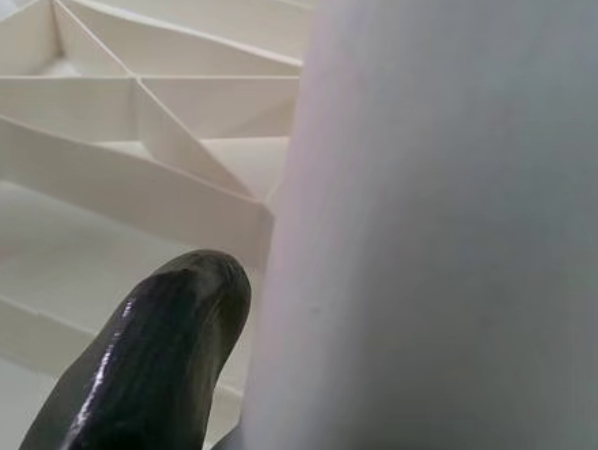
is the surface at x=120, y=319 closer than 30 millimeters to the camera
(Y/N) N
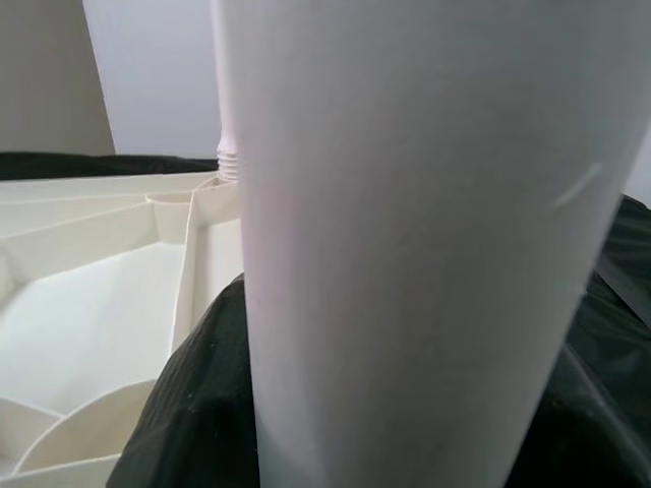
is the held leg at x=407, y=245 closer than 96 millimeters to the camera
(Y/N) Y
